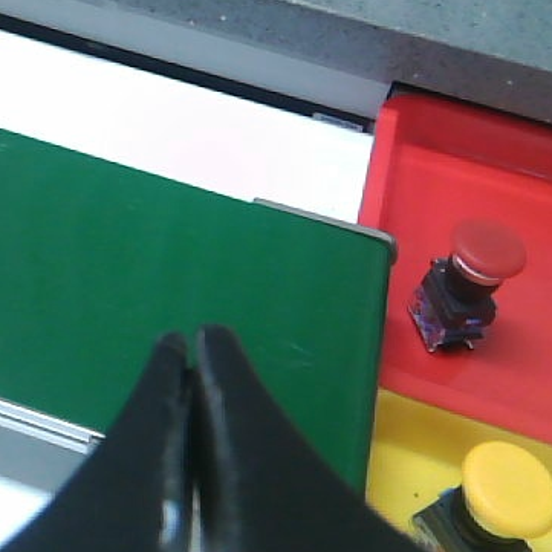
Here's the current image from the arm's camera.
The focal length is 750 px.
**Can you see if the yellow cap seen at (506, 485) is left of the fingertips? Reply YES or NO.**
NO.

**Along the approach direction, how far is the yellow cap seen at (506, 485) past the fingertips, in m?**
Roughly 0.141 m.

